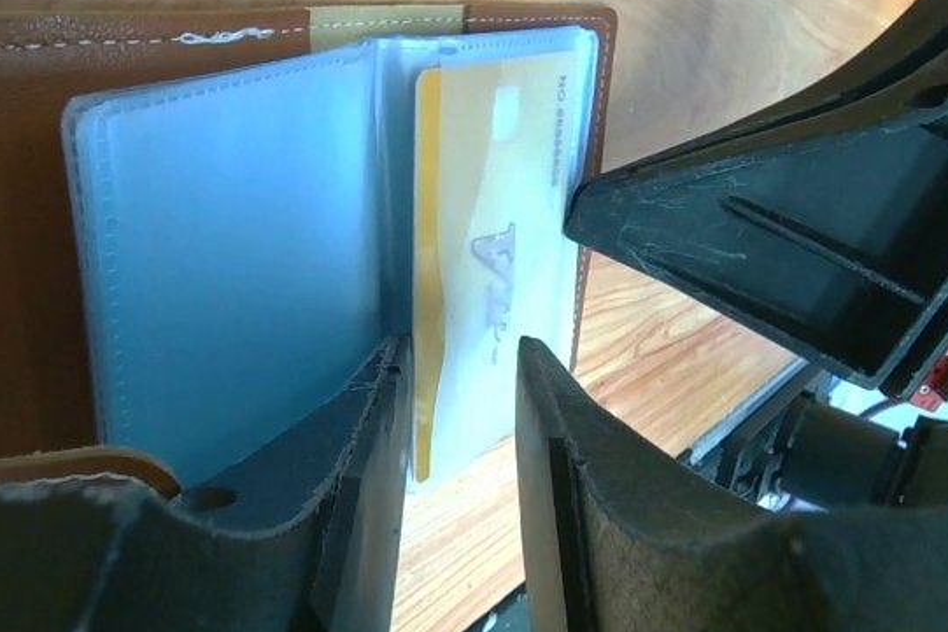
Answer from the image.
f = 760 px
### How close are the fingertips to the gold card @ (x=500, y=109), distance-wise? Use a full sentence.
The separation between the fingertips and the gold card measures 4.8 centimetres.

